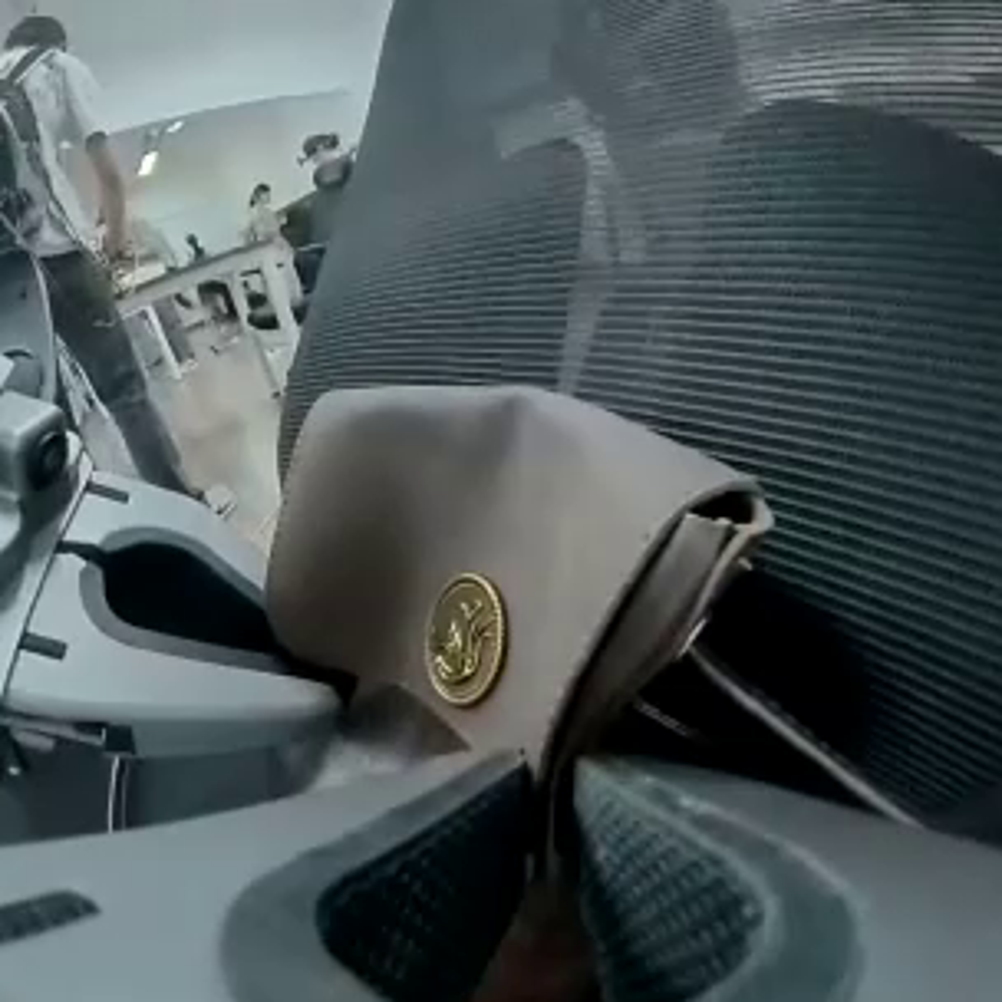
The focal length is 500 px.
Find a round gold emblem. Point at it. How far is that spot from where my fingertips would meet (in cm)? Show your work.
Where the fingertips would meet: at (522, 743), depth ≈ 10.7 cm
Round gold emblem: at (469, 631), depth ≈ 11.9 cm
Forward = object depth − fingertip depth = 11.9 − 10.7 = 1.2 cm
Right of the fingertips ≈ -1.3 cm
Down from the fingertips ≈ -2.3 cm
Distance = √(forward² + right² + down²) = √(1.2² + (-1.3)² + (-2.3)²) = 2.9 cm
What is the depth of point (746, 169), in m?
0.138
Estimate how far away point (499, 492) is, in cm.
12.0
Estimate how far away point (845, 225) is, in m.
0.121
